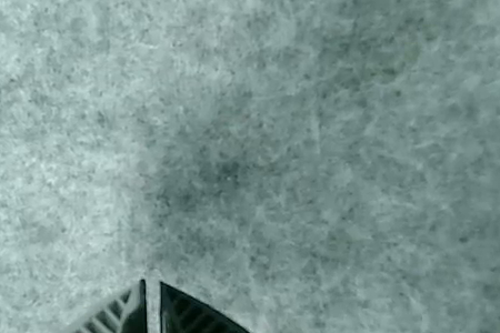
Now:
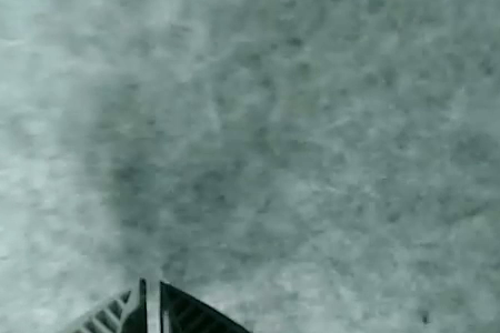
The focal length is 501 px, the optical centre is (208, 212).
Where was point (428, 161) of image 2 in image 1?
[499, 188]
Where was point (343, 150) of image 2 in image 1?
[422, 170]
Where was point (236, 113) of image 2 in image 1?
[332, 128]
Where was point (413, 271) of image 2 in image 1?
[478, 292]
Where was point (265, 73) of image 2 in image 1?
[361, 96]
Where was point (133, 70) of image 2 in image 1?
[249, 83]
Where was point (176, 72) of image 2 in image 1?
[285, 88]
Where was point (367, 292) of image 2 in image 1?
[433, 308]
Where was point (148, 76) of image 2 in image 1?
[261, 89]
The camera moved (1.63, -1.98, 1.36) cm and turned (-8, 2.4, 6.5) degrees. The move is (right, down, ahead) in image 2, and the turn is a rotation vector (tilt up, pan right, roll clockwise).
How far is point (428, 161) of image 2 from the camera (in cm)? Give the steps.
In image 1: (499, 188)
Lens distortion: small
Corrected for the turn = (499, 188) rotated by (8, -2.4, -6.5) degrees = (469, 87)
Shift in y = 87 - 161 = -74 px
Pixels from centre = 87 - 212 = -125 px
Depth = (focal length * move down - pixels from centre * move ahead) / shift = (501 * (-1.98) - (-125) * 1.36) / (-74) = (-991.98 - (-170)) / (-74) = -821.98 / (-74) = 11.1 cm
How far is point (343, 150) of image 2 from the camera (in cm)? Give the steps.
In image 1: (422, 170)
Lens distortion: small
Corrected for the turn = (422, 170) rotated by (8, -2.4, -6.5) degrees = (392, 76)
Shift in y = 76 - 150 = -74 px
Pixels from centre = 76 - 212 = -136 px
Depth = (focal length * move down - pixels from centre * move ahead) / shift = (501 * (-1.98) - (-136) * 1.36) / (-74) = (-991.98 - (-184.96)) / (-74) = -807.02 / (-74) = 10.9 cm
